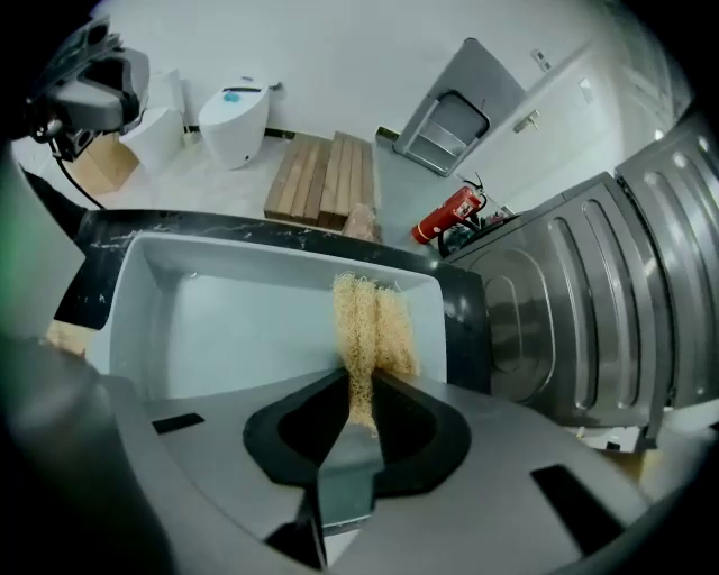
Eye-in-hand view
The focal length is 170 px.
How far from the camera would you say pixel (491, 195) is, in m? 1.837
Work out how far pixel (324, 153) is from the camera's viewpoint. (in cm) 119.2
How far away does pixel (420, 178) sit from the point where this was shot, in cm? 129.3
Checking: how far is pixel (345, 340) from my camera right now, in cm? 11.2
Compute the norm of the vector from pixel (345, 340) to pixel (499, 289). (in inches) 19.0
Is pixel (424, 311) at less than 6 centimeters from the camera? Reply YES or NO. NO
